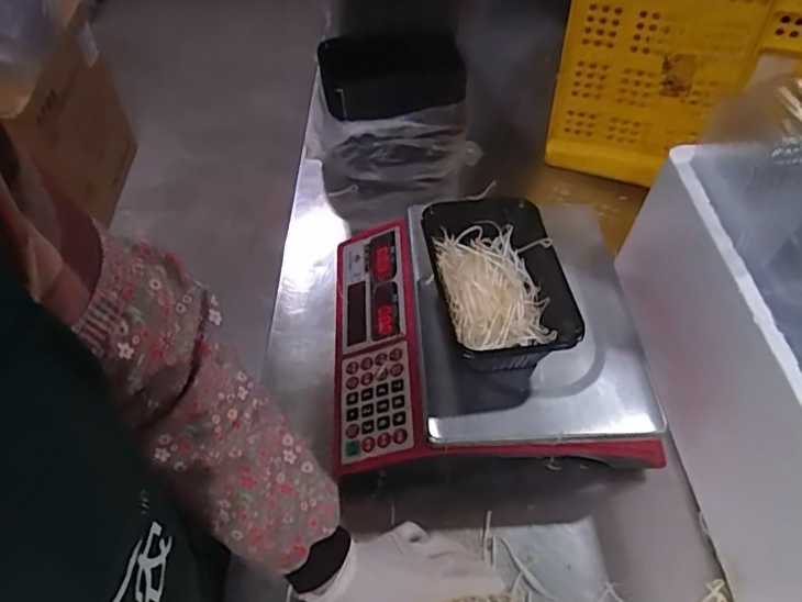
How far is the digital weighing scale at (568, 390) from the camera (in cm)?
64.6
